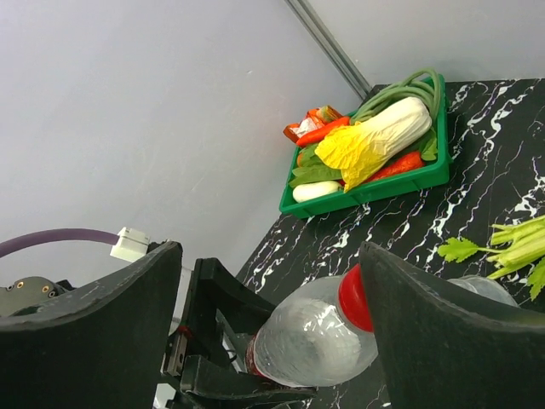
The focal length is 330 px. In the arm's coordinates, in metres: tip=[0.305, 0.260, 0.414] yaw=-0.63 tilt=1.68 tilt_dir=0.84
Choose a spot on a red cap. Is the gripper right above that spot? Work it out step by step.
Red cap: pixel (352, 302)
Where the gripper would land: (334, 298)
Offset right in the picture ≈ 0.018 m
Offset up in the picture ≈ -0.016 m
Picture right, in the arm's axes = (cos(yaw), sin(yaw)) = (cos(-0.63), sin(-0.63)) = (0.808, -0.589)
Picture up, in the arm's axes = (-sin(yaw), cos(yaw)) = (0.589, 0.808)
Move = offset right · picture right + offset up · picture up = 0.018 · (0.808, -0.589) + (-0.016) · (0.589, 0.808) = (0.005, -0.024) m
Target = tip + move = (0.305, 0.260) + (0.005, -0.024) = (0.310, 0.236) m
Distance to move = √(0.005² + (-0.024)²) = 0.025 m
Lined up (within 0.02 m)? 0.025 ≥ 0.02, so no
